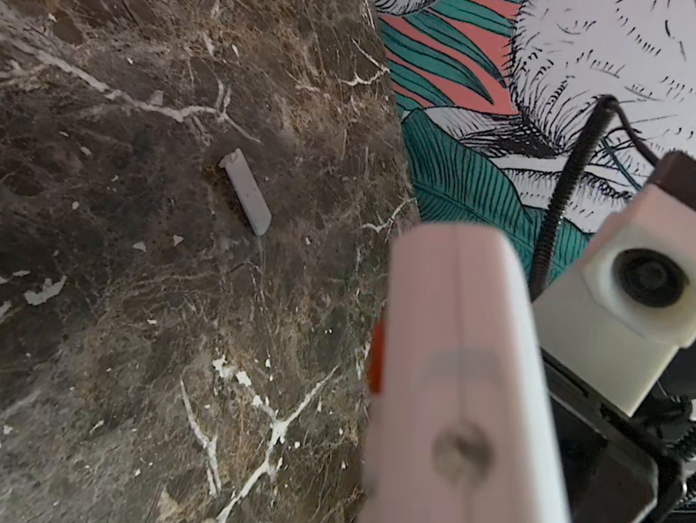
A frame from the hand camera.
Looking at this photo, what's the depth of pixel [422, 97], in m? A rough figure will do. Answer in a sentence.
The depth of pixel [422, 97] is 0.80 m.

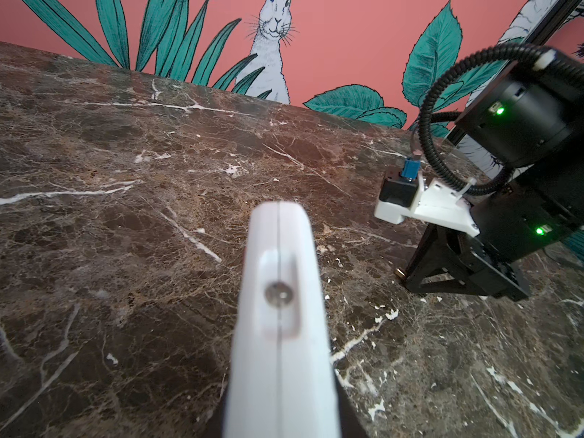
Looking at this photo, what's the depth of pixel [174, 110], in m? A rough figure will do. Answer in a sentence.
The depth of pixel [174, 110] is 0.39 m.

